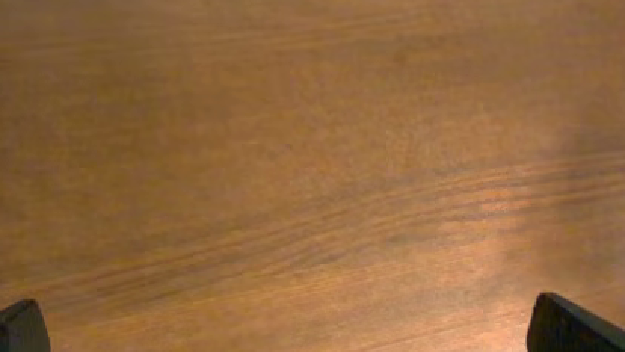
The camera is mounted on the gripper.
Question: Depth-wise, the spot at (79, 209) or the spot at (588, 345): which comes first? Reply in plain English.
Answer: The spot at (588, 345) is nearer.

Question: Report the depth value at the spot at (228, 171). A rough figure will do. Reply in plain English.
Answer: Maybe 355mm.

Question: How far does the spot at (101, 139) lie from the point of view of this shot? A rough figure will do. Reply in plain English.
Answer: It's about 344mm away.

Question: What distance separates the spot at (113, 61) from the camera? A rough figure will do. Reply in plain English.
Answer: I'd say 362mm.

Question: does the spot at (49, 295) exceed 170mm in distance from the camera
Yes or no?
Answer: Yes

